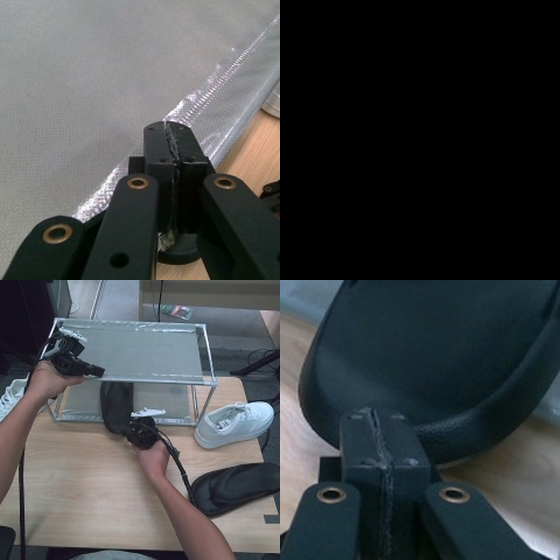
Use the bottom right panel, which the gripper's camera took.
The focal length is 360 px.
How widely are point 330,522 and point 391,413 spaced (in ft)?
0.15

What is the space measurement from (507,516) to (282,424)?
10.3 centimetres

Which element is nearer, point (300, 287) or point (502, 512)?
point (502, 512)

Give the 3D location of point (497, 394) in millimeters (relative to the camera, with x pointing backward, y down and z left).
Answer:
(-98, -6, -19)

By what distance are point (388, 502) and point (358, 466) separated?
0.034 feet

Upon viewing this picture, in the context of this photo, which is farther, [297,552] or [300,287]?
[300,287]

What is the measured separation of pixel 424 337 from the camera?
131mm

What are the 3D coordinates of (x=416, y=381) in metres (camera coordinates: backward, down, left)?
(-0.115, -0.012, 0.001)

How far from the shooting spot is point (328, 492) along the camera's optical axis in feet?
0.23

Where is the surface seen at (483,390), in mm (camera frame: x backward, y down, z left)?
(-103, -8, -16)

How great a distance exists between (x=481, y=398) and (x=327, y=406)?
0.05m

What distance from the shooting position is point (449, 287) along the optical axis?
0.479 feet

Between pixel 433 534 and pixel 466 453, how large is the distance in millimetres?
34

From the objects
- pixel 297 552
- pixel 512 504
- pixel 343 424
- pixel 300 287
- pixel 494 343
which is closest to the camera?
pixel 297 552

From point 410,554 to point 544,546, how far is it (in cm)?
6.3

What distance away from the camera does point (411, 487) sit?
0.257ft

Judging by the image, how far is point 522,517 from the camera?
13.3 centimetres

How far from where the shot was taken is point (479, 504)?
0.07 meters

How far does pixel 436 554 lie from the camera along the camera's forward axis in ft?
0.23

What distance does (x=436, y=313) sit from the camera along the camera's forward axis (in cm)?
13.8

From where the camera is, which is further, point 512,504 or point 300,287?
point 300,287

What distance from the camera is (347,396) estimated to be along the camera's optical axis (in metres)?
0.12

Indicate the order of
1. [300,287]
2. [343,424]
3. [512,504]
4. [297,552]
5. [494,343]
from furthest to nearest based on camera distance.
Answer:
[300,287] → [512,504] → [494,343] → [343,424] → [297,552]
